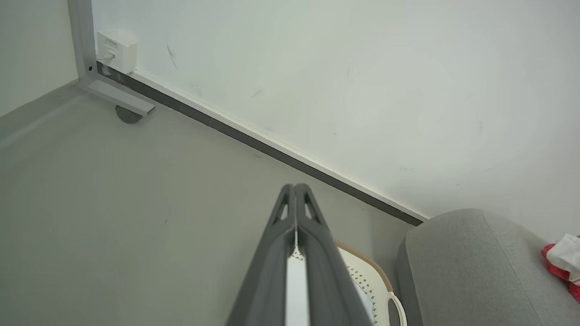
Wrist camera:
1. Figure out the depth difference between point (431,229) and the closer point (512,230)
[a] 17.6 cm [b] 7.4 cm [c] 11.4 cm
[c]
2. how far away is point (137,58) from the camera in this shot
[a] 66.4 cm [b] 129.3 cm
[a]
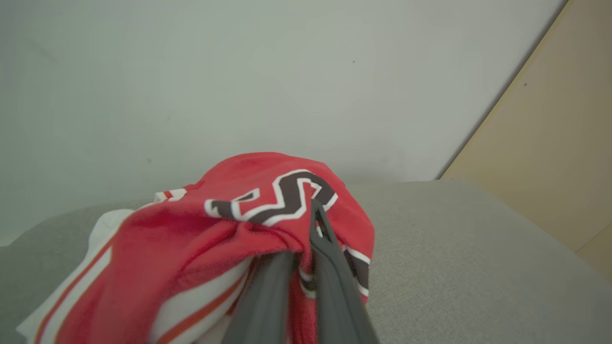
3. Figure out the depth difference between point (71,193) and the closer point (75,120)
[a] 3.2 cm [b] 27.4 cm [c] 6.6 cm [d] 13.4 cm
[c]
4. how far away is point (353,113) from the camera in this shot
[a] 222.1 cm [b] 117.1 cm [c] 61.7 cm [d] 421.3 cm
[c]
